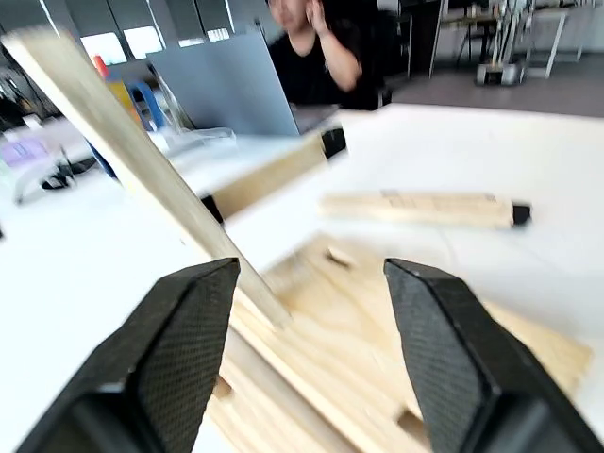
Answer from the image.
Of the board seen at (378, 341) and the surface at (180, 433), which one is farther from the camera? The board seen at (378, 341)
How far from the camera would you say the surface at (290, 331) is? Around 21.7cm
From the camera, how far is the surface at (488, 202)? Around 31.4cm
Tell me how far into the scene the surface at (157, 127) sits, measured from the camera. Around 57.4cm
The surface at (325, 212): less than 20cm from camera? No
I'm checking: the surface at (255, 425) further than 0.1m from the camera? Yes
